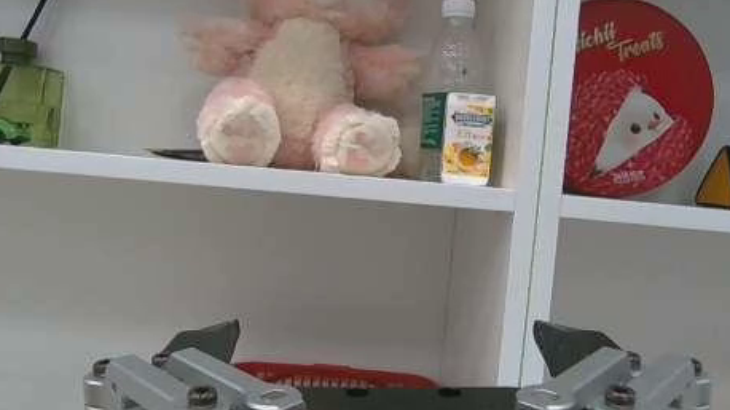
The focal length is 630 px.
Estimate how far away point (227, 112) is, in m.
0.511
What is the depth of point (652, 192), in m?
0.714
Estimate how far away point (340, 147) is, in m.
0.535
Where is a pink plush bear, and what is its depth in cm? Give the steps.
Pixel: (310, 56)
Endpoints: (187, 36), (415, 55)
Apparent span = √((415 - 187)² + (55 - 36)²) = 229 px
Actual span ≈ 22.6 cm
Distance = focal length · actual span / apparent span = 630 · 22.6 / 229 = 62.2 cm
